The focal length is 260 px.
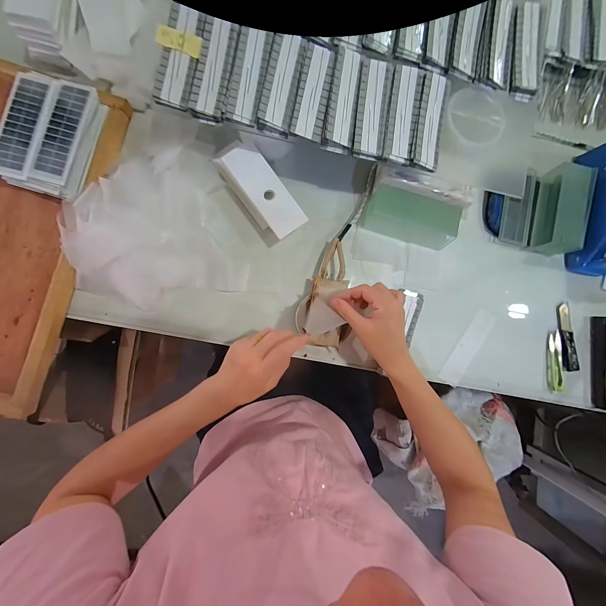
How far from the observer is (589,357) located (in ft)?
1.548

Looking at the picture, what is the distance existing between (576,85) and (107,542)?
3.030 feet

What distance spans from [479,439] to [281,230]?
94.0 cm

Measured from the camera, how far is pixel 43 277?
1.274 feet

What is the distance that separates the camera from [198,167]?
39.8 centimetres

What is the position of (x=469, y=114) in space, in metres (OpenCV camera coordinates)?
(0.236, -0.267, 0.372)

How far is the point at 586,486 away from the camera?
985mm

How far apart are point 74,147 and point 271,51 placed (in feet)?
0.978

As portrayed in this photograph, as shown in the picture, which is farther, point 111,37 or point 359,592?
point 111,37

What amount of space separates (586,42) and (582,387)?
61.7 centimetres

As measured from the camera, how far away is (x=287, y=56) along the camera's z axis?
13.55 inches

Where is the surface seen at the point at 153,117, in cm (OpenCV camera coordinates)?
(-24.3, -30.1, 42.6)

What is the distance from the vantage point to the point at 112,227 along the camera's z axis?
0.367 metres

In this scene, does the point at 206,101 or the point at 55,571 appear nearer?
the point at 55,571

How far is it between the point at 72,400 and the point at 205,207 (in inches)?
24.67

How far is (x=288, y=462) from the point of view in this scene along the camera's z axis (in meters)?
0.297

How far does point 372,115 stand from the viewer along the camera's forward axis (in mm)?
352

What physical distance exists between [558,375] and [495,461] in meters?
0.565

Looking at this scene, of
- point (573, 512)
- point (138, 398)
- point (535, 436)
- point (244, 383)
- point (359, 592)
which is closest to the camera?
point (359, 592)

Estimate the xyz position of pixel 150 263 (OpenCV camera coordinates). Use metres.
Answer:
(-0.224, -0.058, 0.385)

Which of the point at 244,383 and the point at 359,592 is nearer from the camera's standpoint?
the point at 359,592

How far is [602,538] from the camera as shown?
927 millimetres

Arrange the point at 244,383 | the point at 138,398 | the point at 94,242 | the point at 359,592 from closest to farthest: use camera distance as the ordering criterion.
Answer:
the point at 359,592, the point at 244,383, the point at 94,242, the point at 138,398
